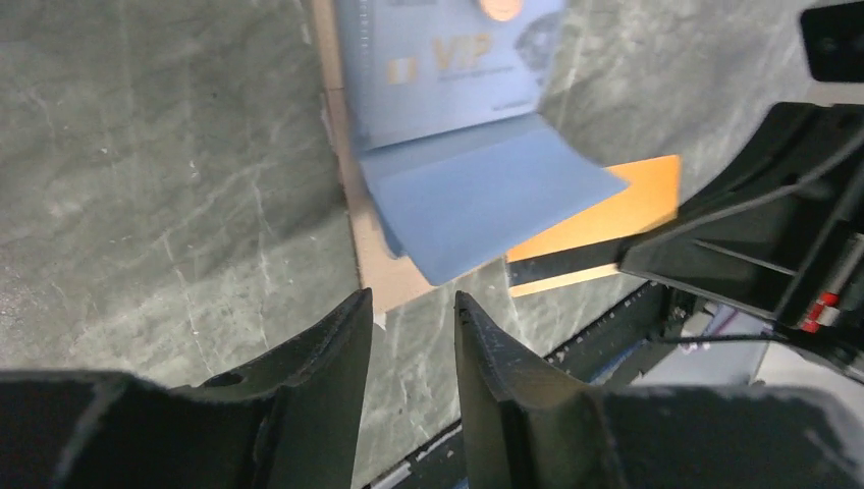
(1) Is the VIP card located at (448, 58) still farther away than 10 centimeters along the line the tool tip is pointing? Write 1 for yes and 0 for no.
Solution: 0
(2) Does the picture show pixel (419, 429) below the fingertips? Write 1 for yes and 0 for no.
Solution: 1.
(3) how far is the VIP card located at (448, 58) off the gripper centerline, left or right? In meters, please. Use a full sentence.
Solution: The lateral offset of the VIP card located at (448, 58) from the gripper fingertips is 0.012 meters right.
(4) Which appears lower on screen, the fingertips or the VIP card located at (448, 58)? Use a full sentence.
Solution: The fingertips are lower in the picture.
